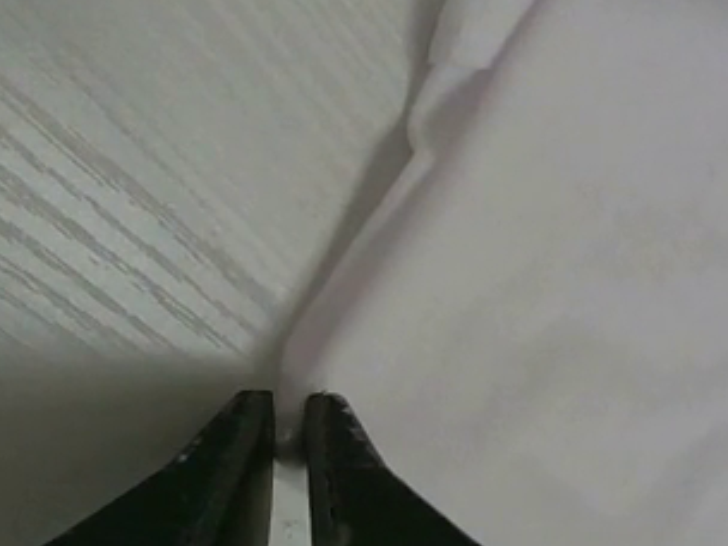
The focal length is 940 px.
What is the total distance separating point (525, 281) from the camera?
7.61 inches

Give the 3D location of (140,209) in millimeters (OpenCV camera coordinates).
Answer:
(-32, -9, 134)

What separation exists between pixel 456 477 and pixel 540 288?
0.141 ft

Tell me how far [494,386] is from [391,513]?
0.101 metres

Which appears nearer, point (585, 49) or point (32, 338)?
point (32, 338)

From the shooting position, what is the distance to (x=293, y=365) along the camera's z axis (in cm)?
15.6

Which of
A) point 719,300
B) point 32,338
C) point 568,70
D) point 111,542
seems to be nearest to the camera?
point 111,542

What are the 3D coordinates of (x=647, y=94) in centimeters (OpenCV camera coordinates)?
(6.3, -3.9, 21.2)

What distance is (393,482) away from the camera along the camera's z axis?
103 millimetres

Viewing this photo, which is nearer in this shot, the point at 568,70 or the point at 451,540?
the point at 451,540

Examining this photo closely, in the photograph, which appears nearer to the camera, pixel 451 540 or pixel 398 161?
pixel 451 540

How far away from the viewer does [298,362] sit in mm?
156

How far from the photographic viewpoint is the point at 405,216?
0.552ft

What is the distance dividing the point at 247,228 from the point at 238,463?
0.045m

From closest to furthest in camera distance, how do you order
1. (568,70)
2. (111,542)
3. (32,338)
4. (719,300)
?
(111,542) < (32,338) < (568,70) < (719,300)

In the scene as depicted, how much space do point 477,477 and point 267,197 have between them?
0.080m

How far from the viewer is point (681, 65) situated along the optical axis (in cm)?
21.9

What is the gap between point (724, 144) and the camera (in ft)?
0.776

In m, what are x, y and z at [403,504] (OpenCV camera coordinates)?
(0.004, 0.024, 0.095)

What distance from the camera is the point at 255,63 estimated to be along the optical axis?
0.470ft

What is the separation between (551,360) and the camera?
20.3 cm
